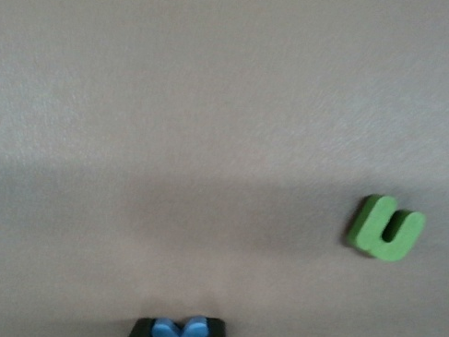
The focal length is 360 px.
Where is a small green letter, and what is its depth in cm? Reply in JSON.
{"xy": [385, 233], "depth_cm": 15.0}
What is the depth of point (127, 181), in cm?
14.7
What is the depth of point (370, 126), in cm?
14.7
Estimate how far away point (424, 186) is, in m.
0.151
